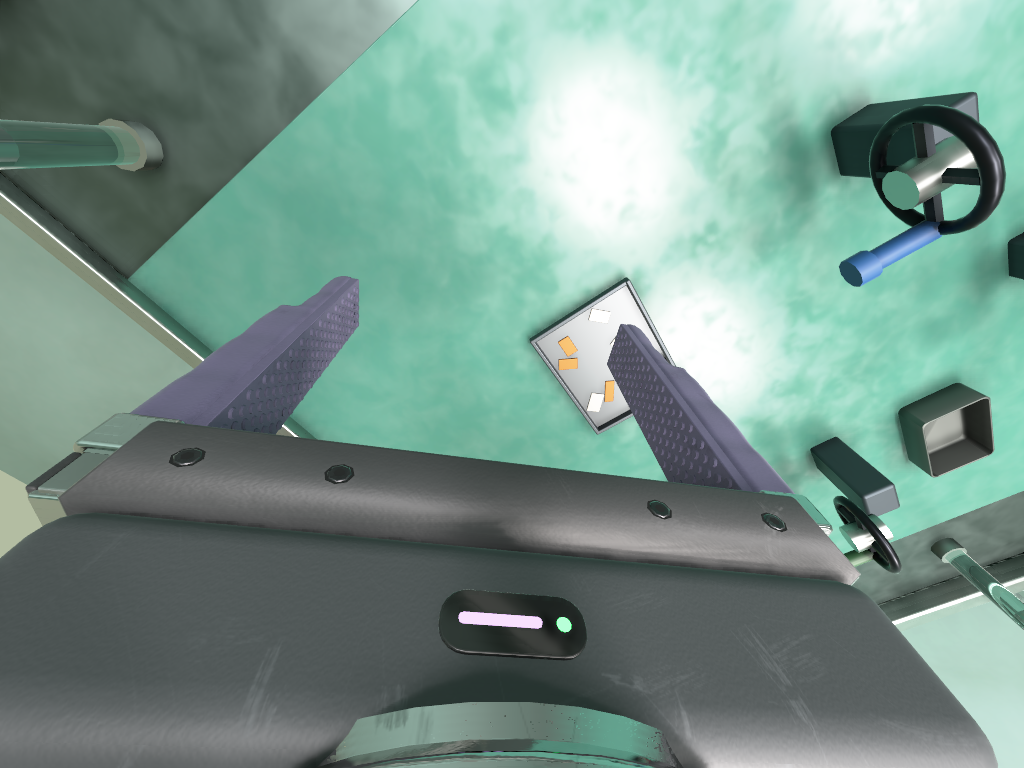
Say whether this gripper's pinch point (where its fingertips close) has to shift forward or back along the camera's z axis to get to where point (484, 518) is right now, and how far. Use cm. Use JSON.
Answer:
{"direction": "back", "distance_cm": 13.8}

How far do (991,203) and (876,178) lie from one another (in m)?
0.10

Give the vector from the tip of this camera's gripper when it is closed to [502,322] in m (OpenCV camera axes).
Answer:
(-0.002, -0.050, 0.324)

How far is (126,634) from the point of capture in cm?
4.4

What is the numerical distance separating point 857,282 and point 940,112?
0.425ft

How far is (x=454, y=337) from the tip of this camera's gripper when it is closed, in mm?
339

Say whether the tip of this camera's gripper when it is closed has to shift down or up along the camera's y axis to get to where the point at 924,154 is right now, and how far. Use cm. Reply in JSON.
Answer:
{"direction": "up", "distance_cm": 15.3}

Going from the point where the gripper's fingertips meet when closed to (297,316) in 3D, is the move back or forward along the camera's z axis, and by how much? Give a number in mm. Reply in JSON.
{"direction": "back", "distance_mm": 63}

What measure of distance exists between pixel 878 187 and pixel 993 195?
0.10 metres

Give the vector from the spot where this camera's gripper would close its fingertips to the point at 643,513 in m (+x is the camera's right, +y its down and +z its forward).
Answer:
(0.035, 0.054, -0.130)

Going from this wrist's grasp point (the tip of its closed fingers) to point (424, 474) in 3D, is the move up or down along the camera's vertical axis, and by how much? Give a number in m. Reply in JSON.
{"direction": "down", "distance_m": 0.046}

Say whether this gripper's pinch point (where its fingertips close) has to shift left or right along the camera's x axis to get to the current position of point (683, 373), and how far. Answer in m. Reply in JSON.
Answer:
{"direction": "right", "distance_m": 0.080}

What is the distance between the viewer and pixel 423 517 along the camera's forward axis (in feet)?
0.21

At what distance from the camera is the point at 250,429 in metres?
0.11

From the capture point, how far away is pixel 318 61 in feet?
1.29

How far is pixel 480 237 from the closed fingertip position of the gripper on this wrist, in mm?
306

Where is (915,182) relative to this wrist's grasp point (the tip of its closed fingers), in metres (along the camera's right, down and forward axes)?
(0.331, -0.130, 0.119)

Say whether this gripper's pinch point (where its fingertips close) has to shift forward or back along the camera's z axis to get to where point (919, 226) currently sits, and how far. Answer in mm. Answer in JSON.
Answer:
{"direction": "forward", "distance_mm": 150}

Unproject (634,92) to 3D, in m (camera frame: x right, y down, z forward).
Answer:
(0.124, -0.295, 0.414)

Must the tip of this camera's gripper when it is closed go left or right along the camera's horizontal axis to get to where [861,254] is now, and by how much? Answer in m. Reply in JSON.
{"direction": "right", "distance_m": 0.323}
